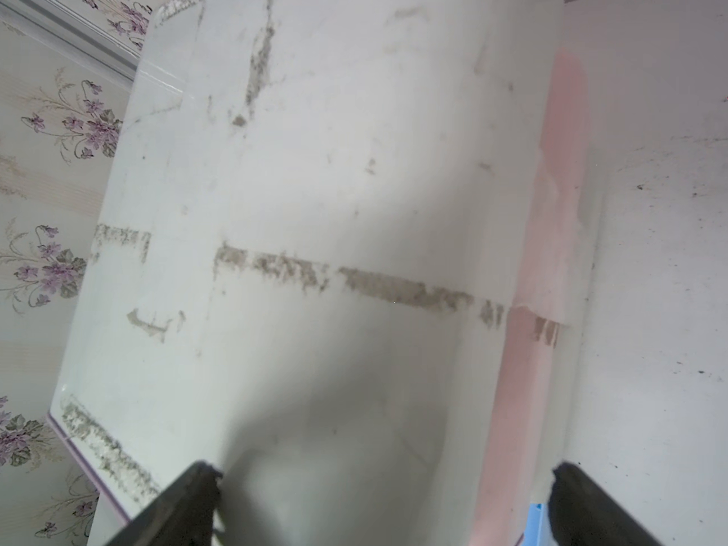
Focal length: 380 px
Out of point (44, 381) and point (181, 352), closest to the camera is point (181, 352).
The photo places point (344, 263) at a depth of 87 mm.
Looking through the camera, point (91, 104) is about 591 mm away.
The camera sees point (149, 236) at a depth of 150 mm.
In camera coordinates, point (91, 73) has a depth of 586 mm.
From the viewpoint of this photo, point (474, 333) is 93 mm away.
